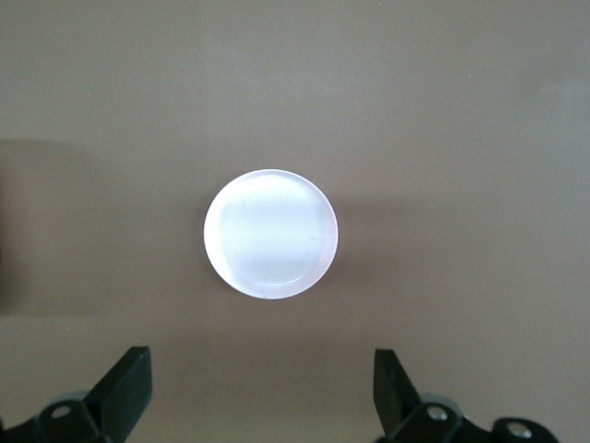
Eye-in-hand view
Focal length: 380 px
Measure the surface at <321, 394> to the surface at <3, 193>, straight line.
about 21.9 inches
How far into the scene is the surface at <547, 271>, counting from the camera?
about 22.2 inches
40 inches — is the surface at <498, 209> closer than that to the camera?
yes
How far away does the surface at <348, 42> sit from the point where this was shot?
about 19.4 inches
